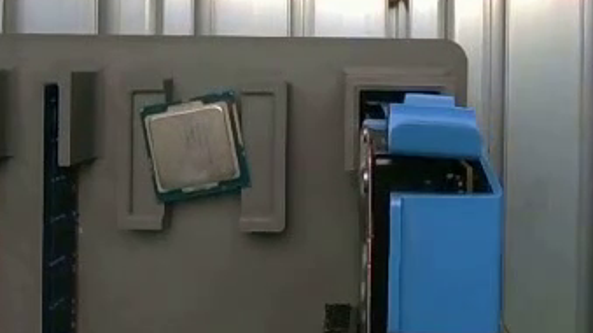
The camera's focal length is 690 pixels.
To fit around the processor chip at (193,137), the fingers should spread 0.036 m.
